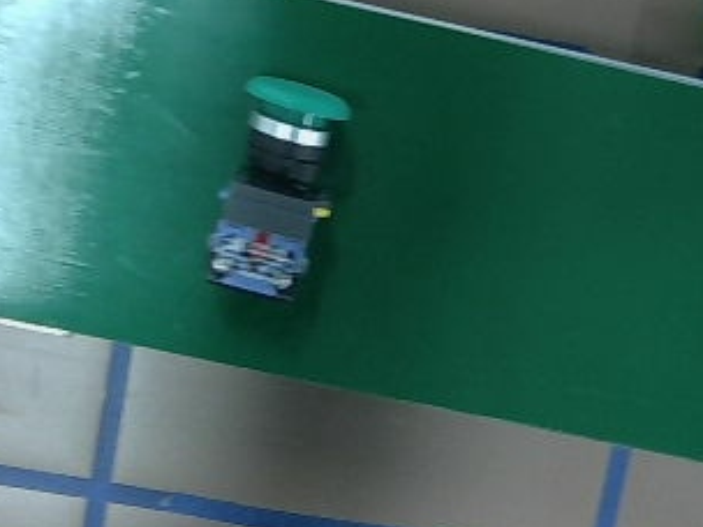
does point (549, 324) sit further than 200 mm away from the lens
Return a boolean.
true
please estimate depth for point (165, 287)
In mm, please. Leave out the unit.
415
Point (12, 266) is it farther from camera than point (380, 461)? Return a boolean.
false
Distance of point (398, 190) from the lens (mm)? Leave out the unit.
415
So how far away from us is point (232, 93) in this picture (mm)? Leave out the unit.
402
